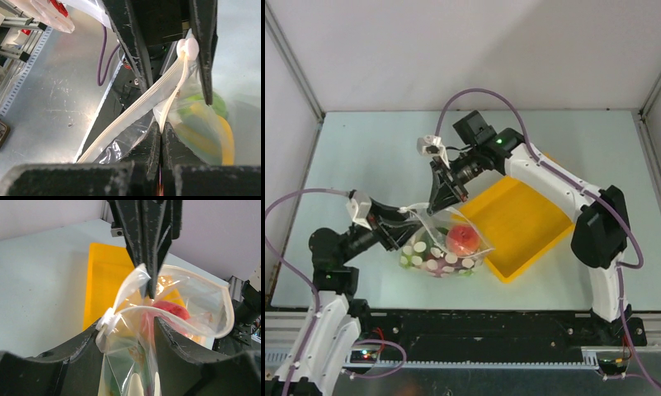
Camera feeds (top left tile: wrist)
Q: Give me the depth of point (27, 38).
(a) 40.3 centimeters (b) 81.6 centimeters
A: b
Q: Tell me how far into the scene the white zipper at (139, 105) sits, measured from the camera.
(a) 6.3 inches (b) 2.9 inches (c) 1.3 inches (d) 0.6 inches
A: a
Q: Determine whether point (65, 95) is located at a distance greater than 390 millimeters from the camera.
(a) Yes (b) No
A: a
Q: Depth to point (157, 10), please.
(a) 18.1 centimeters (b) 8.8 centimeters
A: a
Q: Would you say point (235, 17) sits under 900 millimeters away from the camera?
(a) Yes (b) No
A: a
